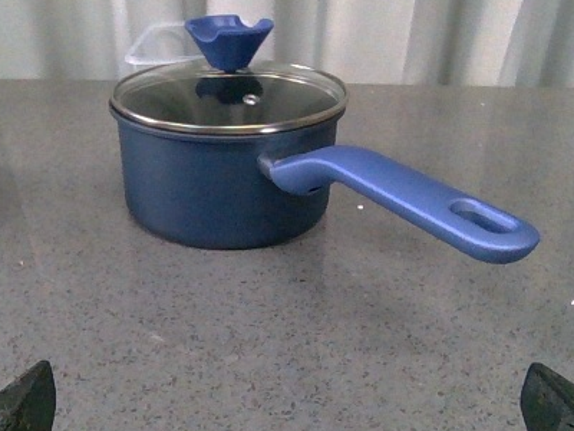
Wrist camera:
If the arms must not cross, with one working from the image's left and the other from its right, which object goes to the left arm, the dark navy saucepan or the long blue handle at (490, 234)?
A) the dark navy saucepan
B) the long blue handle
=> A)
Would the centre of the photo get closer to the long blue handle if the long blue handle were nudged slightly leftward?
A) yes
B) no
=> A)
